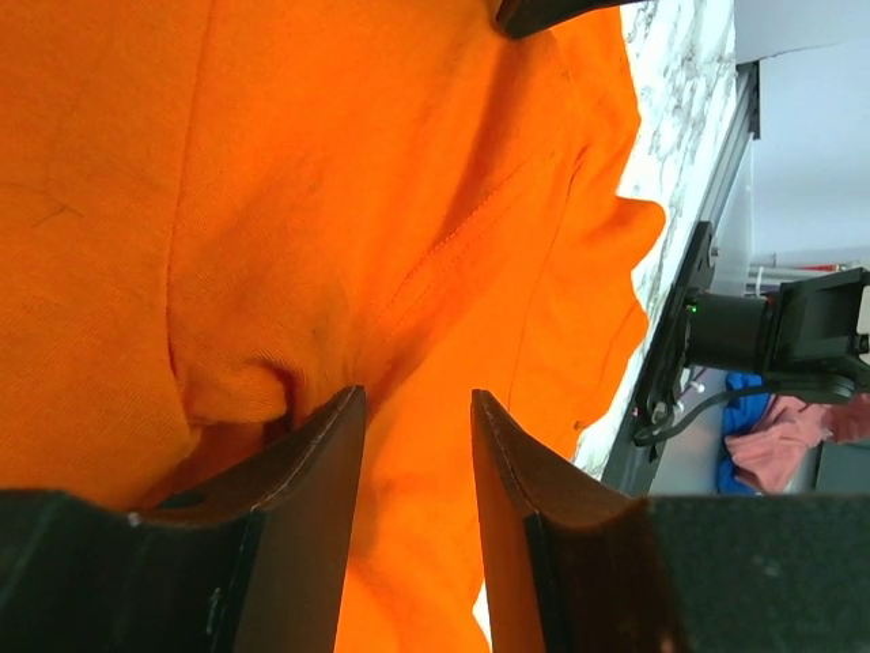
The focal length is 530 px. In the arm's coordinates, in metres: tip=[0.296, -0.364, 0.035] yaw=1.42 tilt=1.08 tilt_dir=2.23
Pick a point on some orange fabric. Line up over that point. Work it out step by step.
Orange fabric: pixel (273, 203)
Where the gripper would land: (377, 390)
Offset right in the image ≈ -0.035 m
Offset up in the image ≈ 0.052 m
Image right, in the arm's axes = (cos(yaw), sin(yaw)) = (cos(1.42), sin(1.42)) = (0.150, 0.989)
Image up, in the arm's axes = (-sin(yaw), cos(yaw)) = (-0.989, 0.150)
Move = offset right * image right + offset up * image up = -0.035 * (0.150, 0.989) + 0.052 * (-0.989, 0.150) = (-0.057, -0.027) m
New position = tip + move = (0.296, -0.364) + (-0.057, -0.027) = (0.239, -0.391) m
Distance to move = sqrt((-0.057)^2 + (-0.027)^2) = 0.063 m
Lined up to begin with (within 0.02 m)? 0.063 >= 0.02, so no
